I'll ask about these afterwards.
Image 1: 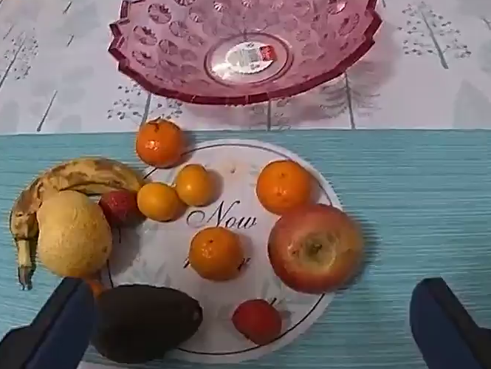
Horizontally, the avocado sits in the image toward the left.
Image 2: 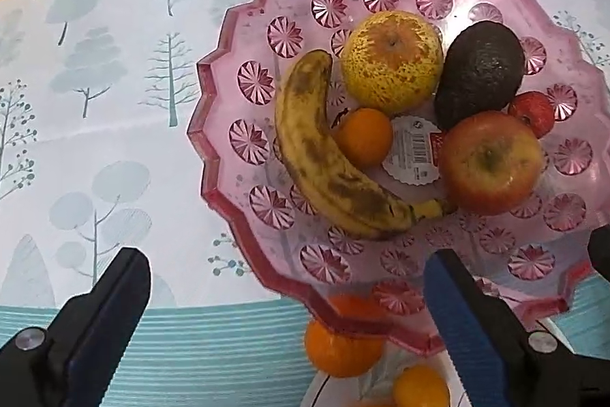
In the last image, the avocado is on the right.
